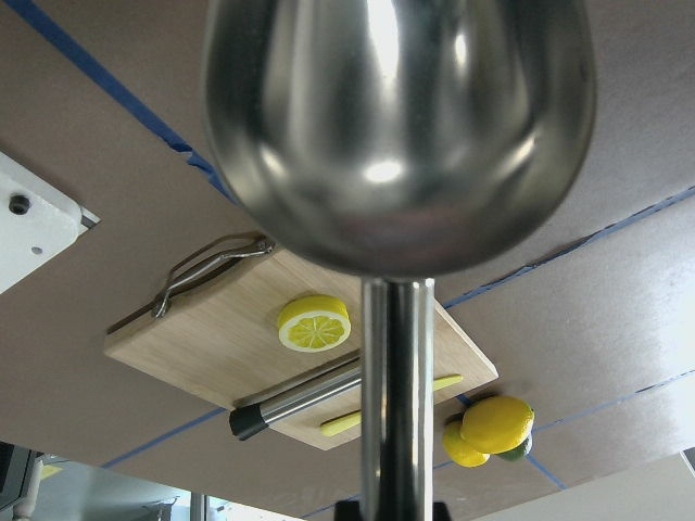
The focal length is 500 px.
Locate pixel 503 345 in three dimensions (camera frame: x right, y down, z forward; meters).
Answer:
(0.167, 0.094, 0.545)

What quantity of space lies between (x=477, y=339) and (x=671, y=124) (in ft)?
0.874

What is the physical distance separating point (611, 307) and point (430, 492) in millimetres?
491

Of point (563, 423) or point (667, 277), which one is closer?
point (667, 277)

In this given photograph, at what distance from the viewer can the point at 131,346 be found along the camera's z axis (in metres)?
0.407

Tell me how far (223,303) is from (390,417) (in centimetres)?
30.6

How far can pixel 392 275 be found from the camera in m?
0.096

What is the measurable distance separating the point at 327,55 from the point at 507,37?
3.1 centimetres

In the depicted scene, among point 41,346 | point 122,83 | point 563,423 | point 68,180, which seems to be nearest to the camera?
point 122,83

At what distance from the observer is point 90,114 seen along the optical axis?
0.276 metres

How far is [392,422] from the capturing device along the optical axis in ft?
0.327

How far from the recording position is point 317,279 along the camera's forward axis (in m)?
0.385

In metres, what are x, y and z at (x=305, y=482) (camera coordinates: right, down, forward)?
(-0.065, 0.337, 0.757)

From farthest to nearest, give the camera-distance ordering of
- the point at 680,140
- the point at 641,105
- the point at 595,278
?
the point at 595,278 > the point at 680,140 > the point at 641,105

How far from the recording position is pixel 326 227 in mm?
91

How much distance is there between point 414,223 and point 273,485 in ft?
2.453

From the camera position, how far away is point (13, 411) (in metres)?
0.482

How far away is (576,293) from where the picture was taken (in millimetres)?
492

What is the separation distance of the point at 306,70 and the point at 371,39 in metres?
0.012

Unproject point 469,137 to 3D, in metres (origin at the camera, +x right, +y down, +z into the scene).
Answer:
(0.020, -0.021, 0.085)

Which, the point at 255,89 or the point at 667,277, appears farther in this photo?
the point at 667,277

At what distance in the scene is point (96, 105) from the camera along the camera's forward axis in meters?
0.273
